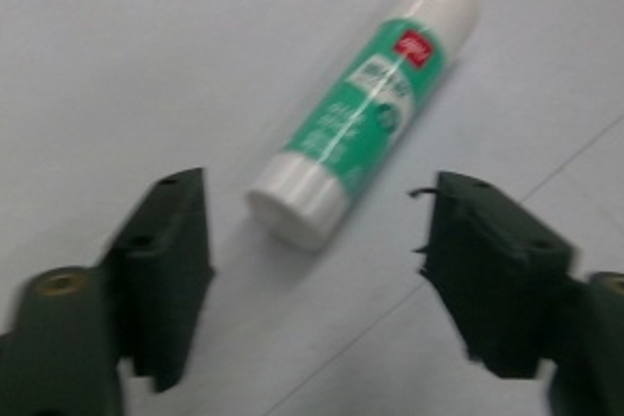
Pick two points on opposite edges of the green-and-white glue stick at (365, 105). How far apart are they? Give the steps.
True size ≈ 2.5 cm
Edge pixels: (333, 83), (402, 132)
Apparent size = √((402 − 333)² + (132 − 83)²) = 85 px
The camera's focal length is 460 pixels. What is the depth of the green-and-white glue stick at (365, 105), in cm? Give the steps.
Distance = focal length × true size ÷ apparent size = 460 × 2.5 ÷ 85 = 13.5 cm
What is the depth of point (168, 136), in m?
0.146
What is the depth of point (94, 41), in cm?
15.5
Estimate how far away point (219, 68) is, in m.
0.155
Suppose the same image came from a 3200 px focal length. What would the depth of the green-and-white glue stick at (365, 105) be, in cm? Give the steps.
Distance = focal length × true size ÷ apparent size = 3200 × 2.5 ÷ 85 = 94.1 cm
